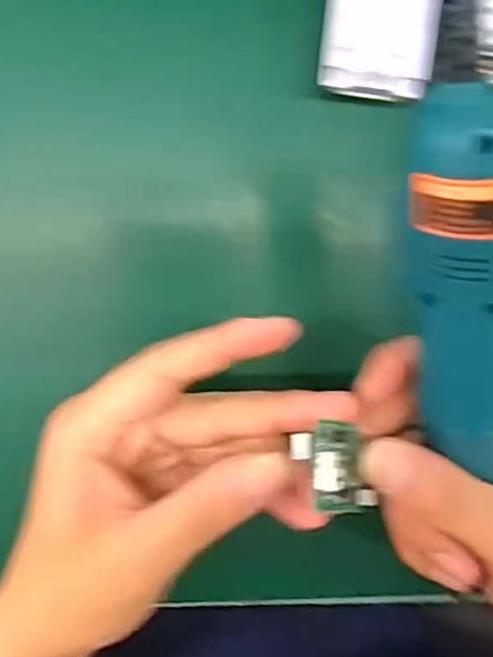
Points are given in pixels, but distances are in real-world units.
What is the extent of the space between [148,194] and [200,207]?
47mm

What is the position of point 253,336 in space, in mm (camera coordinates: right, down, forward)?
(2, 2, 219)

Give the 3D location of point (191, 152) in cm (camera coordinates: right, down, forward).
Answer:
(-5.0, -15.8, 54.7)

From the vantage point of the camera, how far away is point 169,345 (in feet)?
0.721

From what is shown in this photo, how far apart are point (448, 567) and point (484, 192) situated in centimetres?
14.7

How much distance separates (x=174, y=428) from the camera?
239 mm

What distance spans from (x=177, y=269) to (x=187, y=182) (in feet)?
0.255

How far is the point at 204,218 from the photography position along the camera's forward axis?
0.559m

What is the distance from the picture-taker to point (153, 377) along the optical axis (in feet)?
0.727

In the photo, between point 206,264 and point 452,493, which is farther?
point 206,264

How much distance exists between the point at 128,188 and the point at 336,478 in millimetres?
401

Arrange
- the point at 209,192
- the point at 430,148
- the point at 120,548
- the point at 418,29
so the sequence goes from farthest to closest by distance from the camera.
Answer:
the point at 209,192 > the point at 418,29 > the point at 120,548 > the point at 430,148

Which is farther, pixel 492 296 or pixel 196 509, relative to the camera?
pixel 196 509

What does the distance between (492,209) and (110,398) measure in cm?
13.7

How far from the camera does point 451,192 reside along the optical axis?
176mm

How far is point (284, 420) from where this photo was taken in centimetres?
23.1

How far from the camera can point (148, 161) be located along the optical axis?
21.47 inches

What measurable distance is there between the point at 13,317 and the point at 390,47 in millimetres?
372

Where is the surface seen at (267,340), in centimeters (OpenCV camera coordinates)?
(0.6, 0.3, 21.9)

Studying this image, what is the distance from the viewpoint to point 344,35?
27.5 cm

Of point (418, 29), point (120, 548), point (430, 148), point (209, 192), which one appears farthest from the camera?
point (209, 192)

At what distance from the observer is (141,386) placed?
22.3 centimetres

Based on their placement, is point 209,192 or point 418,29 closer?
point 418,29
